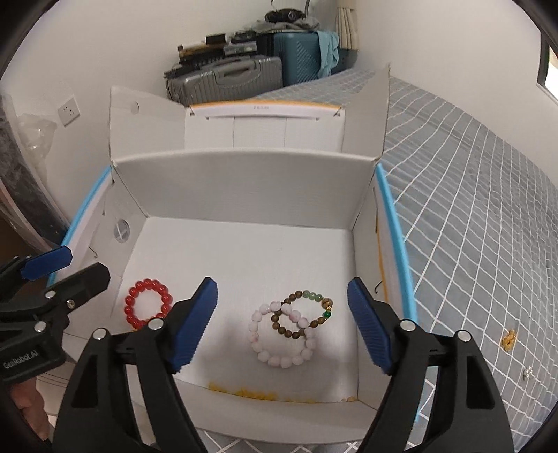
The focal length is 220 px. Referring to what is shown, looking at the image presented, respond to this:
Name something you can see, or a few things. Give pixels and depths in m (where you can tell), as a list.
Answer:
- brown-and-green bead bracelet [296,296]
- box [243,181]: 0.234 m
- pale pink bead bracelet [279,361]

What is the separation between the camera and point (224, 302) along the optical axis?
0.759ft

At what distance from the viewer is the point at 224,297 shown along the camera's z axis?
235 millimetres

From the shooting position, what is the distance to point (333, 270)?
0.254 meters

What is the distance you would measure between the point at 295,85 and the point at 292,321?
86.1 cm

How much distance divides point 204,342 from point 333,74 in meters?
1.140

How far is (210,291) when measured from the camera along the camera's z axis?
103mm

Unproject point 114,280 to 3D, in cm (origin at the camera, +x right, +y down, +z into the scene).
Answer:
(-24.2, 7.5, 22.5)

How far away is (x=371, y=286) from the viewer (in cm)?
18.8

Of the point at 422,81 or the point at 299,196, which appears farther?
the point at 422,81

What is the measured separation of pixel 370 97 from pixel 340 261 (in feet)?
0.715

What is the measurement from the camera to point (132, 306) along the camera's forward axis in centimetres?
21.7

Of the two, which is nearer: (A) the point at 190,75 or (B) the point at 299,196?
(B) the point at 299,196

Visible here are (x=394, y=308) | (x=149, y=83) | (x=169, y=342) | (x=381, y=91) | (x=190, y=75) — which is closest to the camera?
(x=169, y=342)

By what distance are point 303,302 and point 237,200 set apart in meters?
0.146

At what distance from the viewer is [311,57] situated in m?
0.737

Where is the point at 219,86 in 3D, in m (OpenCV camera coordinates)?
(-0.230, -0.496, 0.610)

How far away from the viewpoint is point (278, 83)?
76.0 centimetres
